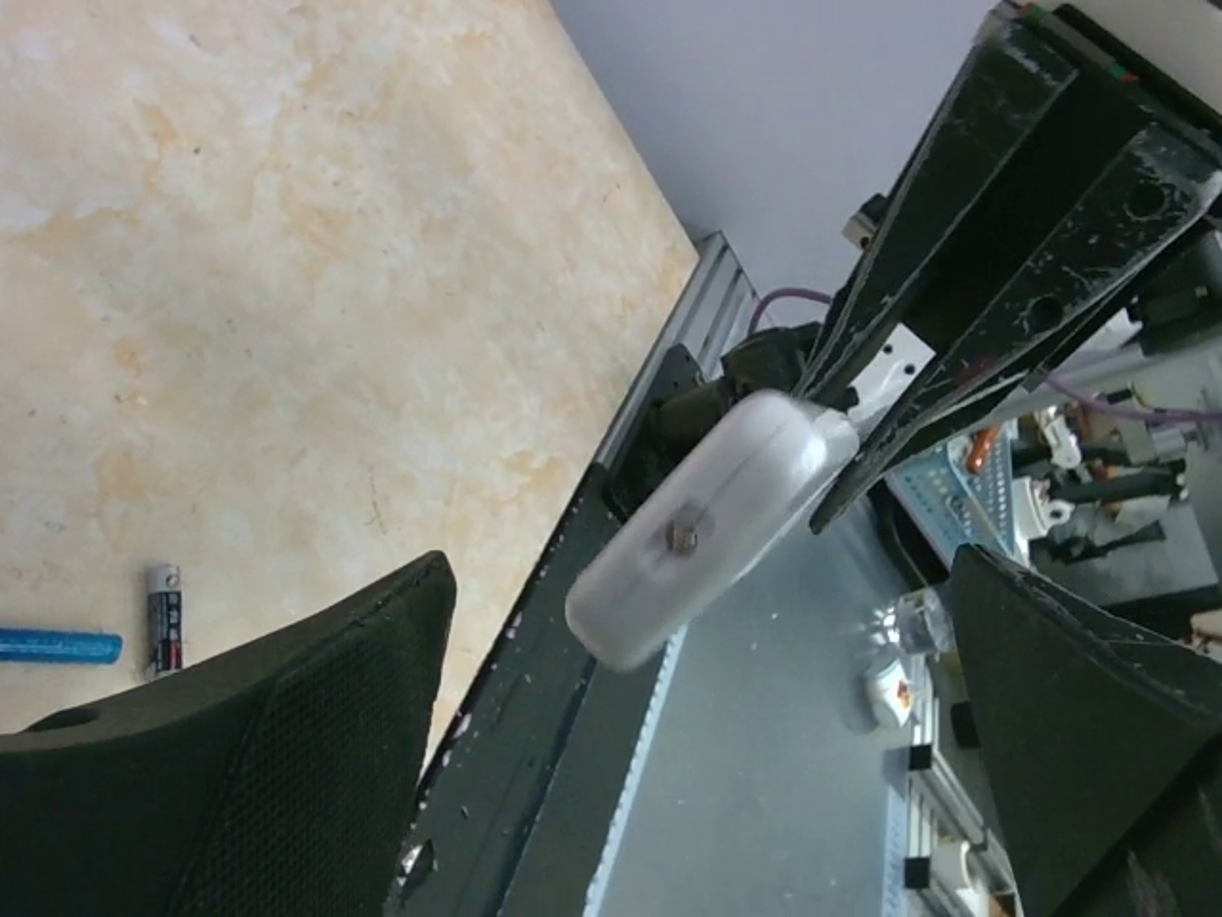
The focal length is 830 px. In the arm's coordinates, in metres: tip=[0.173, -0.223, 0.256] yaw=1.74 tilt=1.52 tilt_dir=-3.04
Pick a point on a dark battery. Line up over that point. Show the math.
Dark battery: pixel (161, 574)
Going straight down, the gripper lands at: (104, 768)
Gap right in the picture: about -0.009 m, ignoring height (the point only appears right of the landing spot because of the viewpoint)
Gap up in the picture: about 0.064 m
Picture right, in the arm's axes = (cos(yaw), sin(yaw)) = (cos(1.74), sin(1.74)) = (-0.168, 0.986)
Picture up, in the arm's axes = (-sin(yaw), cos(yaw)) = (-0.986, -0.168)
Move = gap right * picture right + gap up * picture up = -0.009 * (-0.168, 0.986) + 0.064 * (-0.986, -0.168) = (-0.062, -0.020) m
Goal = tip + move = (0.173, -0.223) + (-0.062, -0.020) = (0.111, -0.243) m
Distance to move = sqrt((-0.062)^2 + (-0.020)^2) = 0.065 m
Lined up already (within 0.02 m)? 0.065 >= 0.02, so no
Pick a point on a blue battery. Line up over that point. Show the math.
Blue battery: pixel (4, 644)
Going straight down, the gripper lands at: (104, 768)
Gap right in the picture: about -0.043 m
Gap up in the picture: about 0.026 m
Picture right, in the arm's axes = (cos(yaw), sin(yaw)) = (cos(1.74), sin(1.74)) = (-0.168, 0.986)
Picture up, in the arm's axes = (-sin(yaw), cos(yaw)) = (-0.986, -0.168)
Move = gap right * picture right + gap up * picture up = -0.043 * (-0.168, 0.986) + 0.026 * (-0.986, -0.168) = (-0.018, -0.047) m
Goal = tip + move = (0.173, -0.223) + (-0.018, -0.047) = (0.155, -0.270) m
Distance to move = sqrt((-0.018)^2 + (-0.047)^2) = 0.050 m
Lined up already (within 0.02 m)? 0.050 >= 0.02, so no
